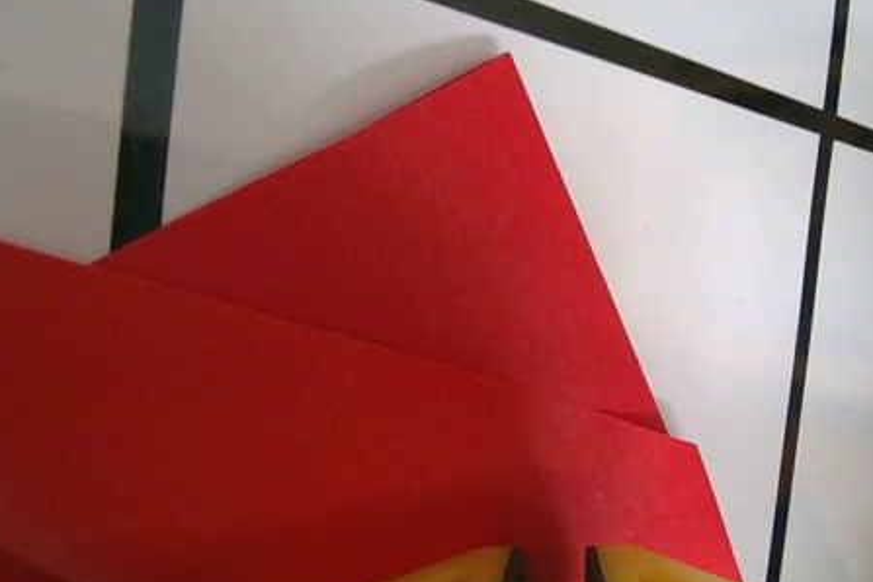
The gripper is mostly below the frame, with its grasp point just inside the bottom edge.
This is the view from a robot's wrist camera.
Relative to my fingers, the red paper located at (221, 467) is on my left.
